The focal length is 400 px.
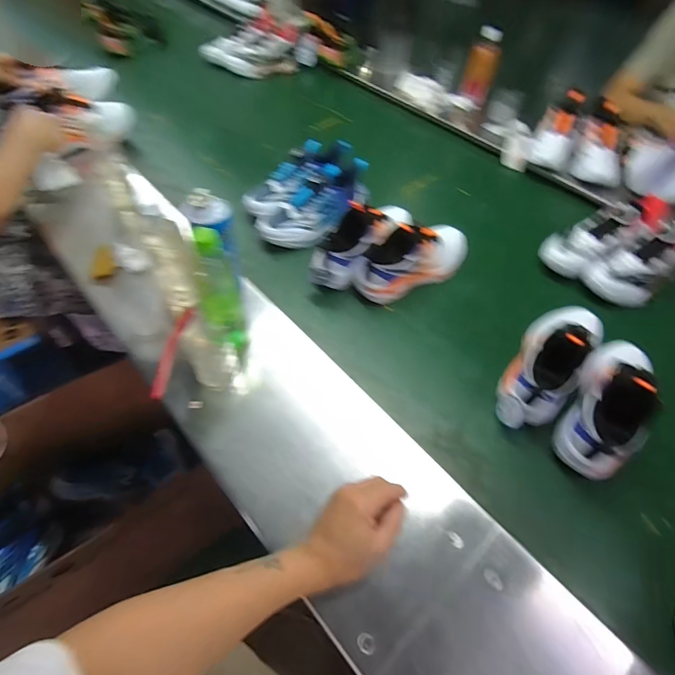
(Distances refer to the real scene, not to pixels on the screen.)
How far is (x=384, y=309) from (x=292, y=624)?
1.726ft

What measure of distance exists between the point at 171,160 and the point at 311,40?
65.6 centimetres

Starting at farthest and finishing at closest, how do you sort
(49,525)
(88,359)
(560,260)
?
(88,359)
(49,525)
(560,260)

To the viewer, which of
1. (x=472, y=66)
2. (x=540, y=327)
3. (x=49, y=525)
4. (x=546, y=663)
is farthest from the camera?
(x=472, y=66)

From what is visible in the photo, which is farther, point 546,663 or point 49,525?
point 49,525

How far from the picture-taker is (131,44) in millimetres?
1329

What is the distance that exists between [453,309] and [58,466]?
40.35 inches

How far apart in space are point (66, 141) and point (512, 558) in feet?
3.716

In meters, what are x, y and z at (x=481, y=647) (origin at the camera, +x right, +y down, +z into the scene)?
(0.158, 0.341, 0.436)

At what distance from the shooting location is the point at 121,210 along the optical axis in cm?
81.2

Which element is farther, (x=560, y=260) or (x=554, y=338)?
(x=560, y=260)

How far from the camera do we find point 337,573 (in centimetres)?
42.1

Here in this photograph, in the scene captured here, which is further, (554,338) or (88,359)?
(88,359)

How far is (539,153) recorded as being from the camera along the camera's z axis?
102.1 cm

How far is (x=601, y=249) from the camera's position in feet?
2.539

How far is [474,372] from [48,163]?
971mm

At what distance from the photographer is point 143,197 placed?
0.814 metres

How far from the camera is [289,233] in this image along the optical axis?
812 mm

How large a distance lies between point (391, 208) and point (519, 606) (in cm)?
70.3

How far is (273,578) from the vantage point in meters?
0.403

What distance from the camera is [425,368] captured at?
68.8cm

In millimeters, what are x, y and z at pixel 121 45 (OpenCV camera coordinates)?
(-716, -965, 1309)

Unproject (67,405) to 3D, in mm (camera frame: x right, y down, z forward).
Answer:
(-633, 161, 928)
